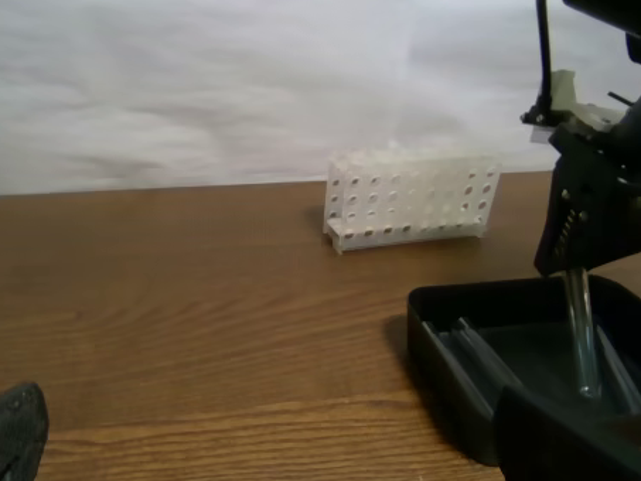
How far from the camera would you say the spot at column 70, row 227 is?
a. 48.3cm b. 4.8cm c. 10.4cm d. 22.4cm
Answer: a
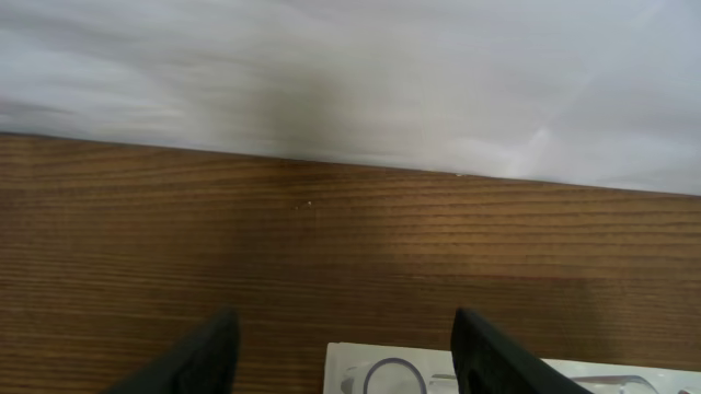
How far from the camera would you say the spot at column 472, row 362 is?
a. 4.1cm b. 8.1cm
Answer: b
